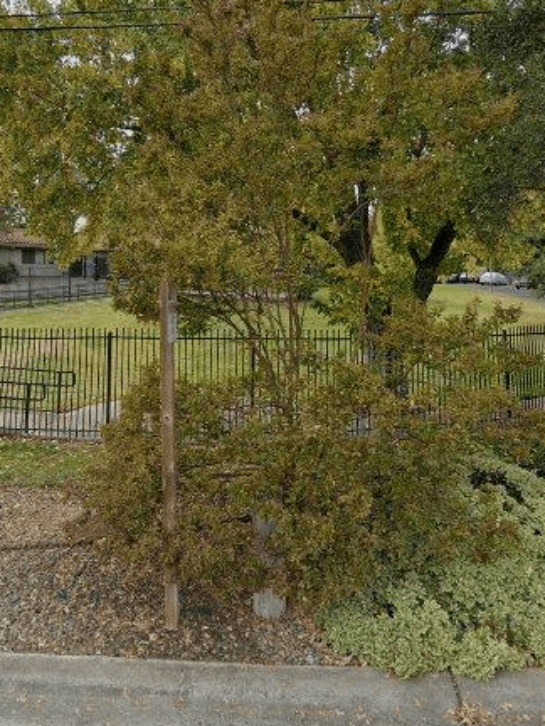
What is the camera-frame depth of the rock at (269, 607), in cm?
407.0
